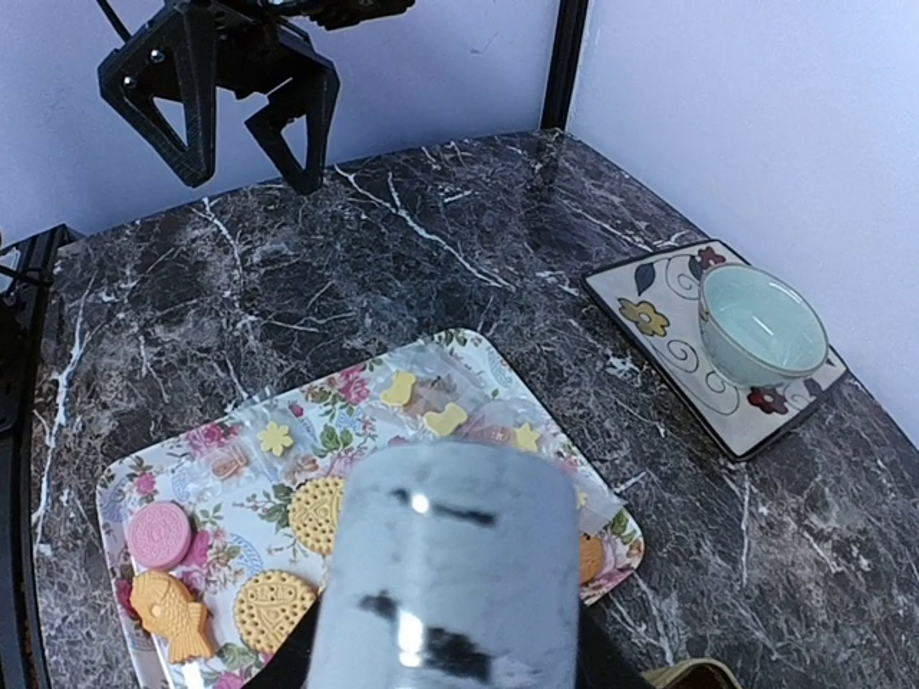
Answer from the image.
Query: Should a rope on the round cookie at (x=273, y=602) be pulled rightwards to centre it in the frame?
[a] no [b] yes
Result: [b]
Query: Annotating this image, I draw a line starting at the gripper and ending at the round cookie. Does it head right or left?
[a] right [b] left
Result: [b]
